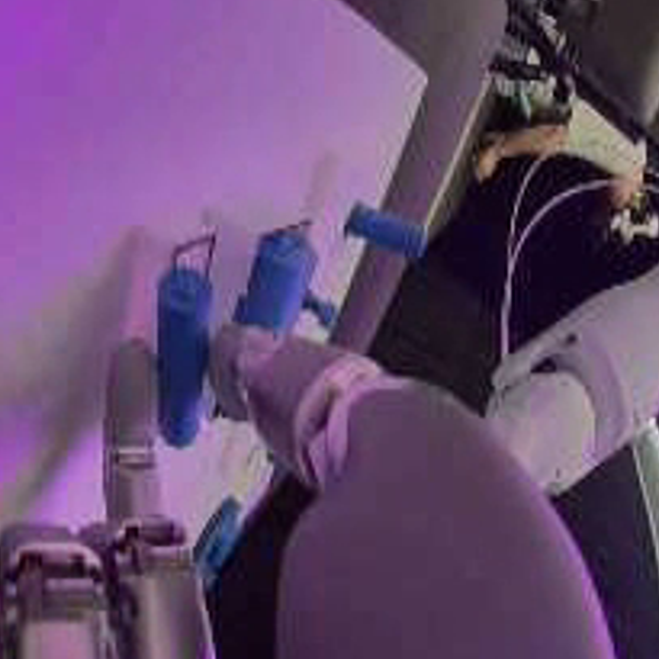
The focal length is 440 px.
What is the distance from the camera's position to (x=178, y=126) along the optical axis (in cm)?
11.1

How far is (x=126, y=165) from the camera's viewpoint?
0.099 m

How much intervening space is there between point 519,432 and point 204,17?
34.1 centimetres

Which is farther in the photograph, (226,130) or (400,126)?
(400,126)

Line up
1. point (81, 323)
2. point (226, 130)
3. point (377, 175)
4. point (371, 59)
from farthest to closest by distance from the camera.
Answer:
point (377, 175) → point (371, 59) → point (226, 130) → point (81, 323)

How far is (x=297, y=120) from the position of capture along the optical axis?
0.562 feet

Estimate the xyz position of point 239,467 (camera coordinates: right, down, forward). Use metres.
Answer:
(-0.069, 0.085, 0.323)

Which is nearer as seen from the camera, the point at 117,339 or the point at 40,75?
the point at 40,75

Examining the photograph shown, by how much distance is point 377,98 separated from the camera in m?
0.244

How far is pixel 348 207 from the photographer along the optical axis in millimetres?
275

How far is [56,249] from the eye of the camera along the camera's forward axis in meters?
0.087

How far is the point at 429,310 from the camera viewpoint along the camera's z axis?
2313mm

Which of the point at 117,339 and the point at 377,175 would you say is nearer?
the point at 117,339

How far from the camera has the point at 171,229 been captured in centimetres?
12.6

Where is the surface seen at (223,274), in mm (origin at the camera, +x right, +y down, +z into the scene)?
(-33, -15, 137)

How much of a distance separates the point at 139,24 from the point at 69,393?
81 millimetres

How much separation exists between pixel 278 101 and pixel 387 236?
0.122m

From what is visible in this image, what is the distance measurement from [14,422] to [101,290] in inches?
1.45

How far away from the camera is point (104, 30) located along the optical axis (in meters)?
0.078

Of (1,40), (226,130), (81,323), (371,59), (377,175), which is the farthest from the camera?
(377,175)

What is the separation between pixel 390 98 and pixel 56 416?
23.8cm

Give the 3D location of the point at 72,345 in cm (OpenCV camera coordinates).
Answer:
(-6.7, 0.1, 10.3)

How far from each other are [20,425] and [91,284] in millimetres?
36
